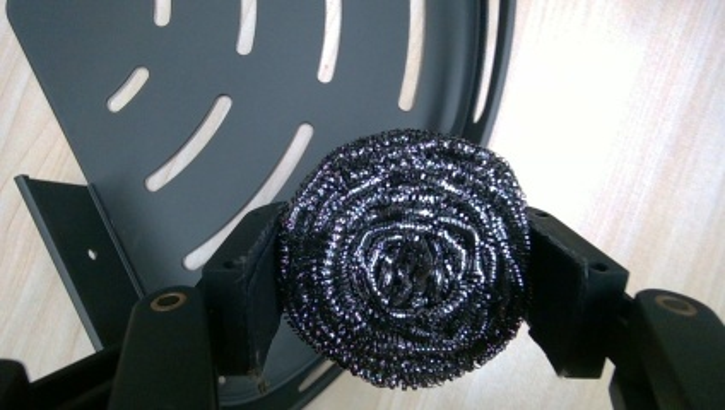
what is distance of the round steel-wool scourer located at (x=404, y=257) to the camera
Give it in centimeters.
7.8 cm
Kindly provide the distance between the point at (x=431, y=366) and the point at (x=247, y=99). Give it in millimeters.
144 mm
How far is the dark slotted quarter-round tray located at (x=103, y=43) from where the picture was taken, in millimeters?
172 mm
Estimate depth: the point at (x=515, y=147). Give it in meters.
0.178 m
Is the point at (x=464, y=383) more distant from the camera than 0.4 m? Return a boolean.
false
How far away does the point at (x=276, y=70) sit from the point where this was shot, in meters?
0.175 m
